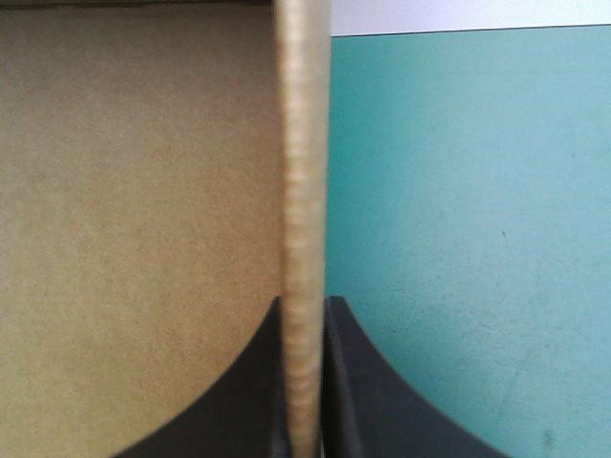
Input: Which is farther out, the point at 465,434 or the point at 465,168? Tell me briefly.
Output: The point at 465,168.
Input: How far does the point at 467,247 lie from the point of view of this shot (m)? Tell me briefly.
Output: About 0.390m from the camera.
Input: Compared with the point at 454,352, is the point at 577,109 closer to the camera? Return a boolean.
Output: false
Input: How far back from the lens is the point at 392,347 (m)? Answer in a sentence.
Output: It's 0.373m away.
